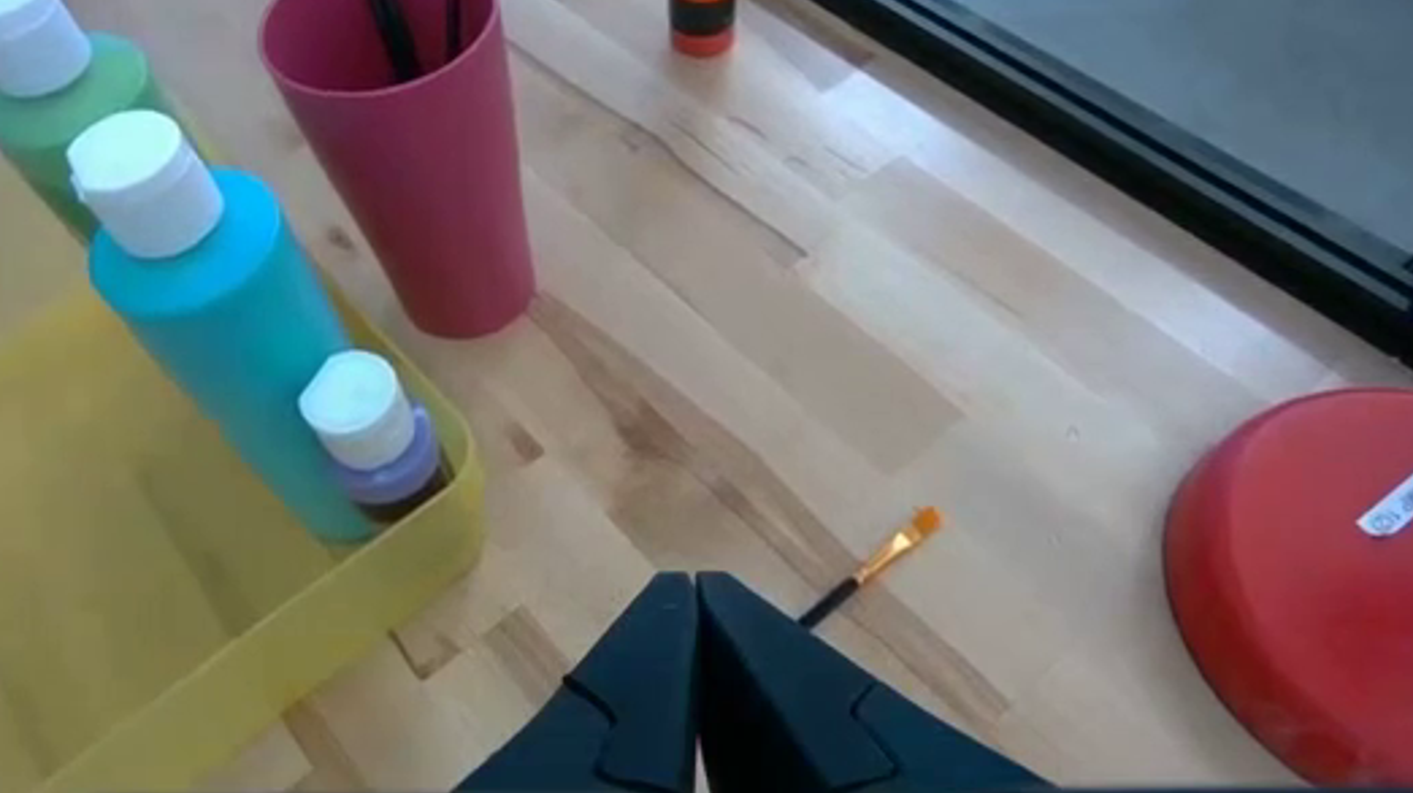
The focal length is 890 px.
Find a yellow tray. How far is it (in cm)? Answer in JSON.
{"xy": [79, 607], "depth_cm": 32.3}
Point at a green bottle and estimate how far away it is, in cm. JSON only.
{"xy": [69, 77], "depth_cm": 24.4}
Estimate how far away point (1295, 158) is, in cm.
150.9
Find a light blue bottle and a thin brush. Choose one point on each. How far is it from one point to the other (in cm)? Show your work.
Light blue bottle: at (201, 269), depth ~ 21.0 cm
Thin brush: at (929, 518), depth ~ 31.6 cm
Offset across the image ~ 22.0 cm
Depth offset = 31.6 - 21.0 = 10.6 cm
Distance = sqrt(offset across the image**2 + depth offset**2) = sqrt(22.0**2 + 10.6**2) = 24.4 cm
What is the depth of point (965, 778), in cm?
6.1
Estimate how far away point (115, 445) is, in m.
0.357
